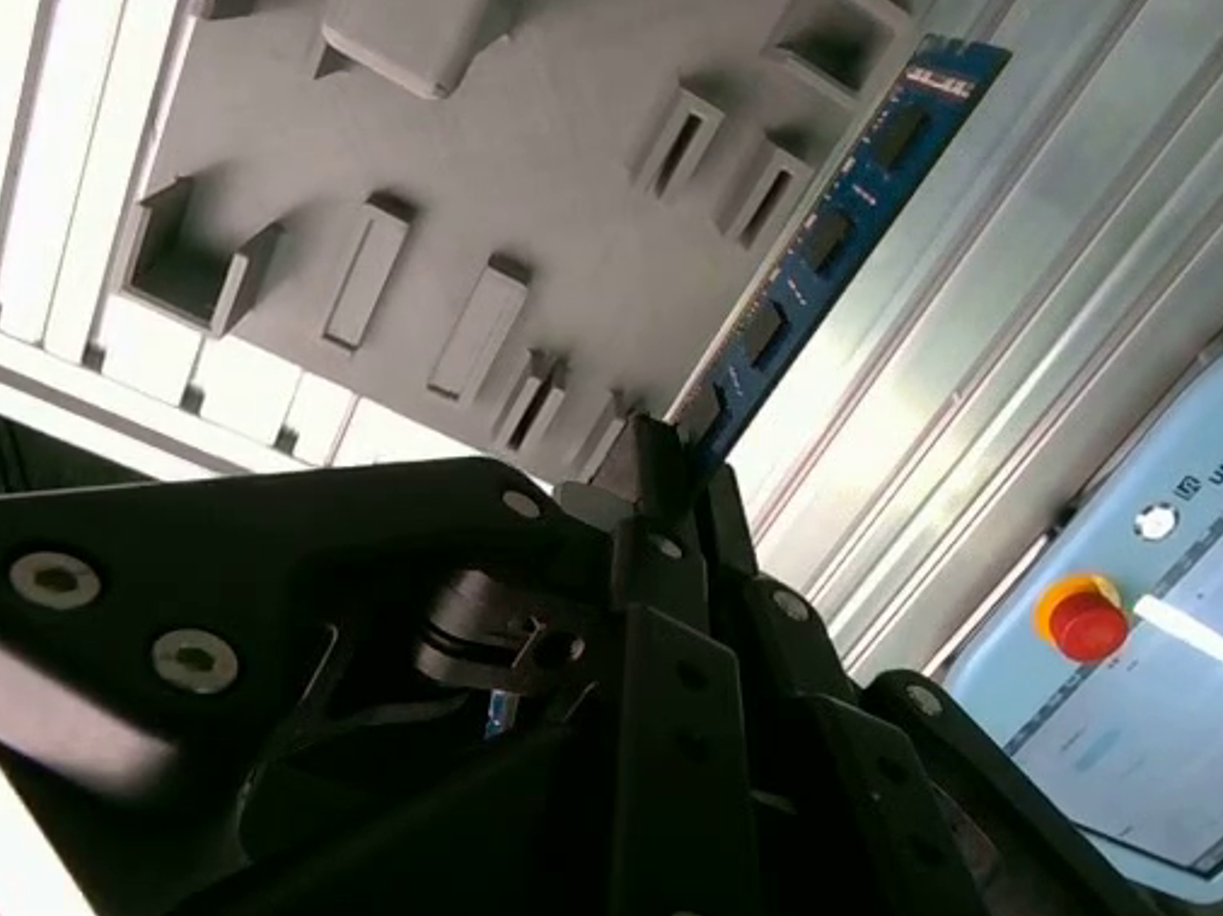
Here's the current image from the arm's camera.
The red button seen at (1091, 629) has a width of 31 mm.
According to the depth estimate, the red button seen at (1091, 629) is 392 mm from the camera.
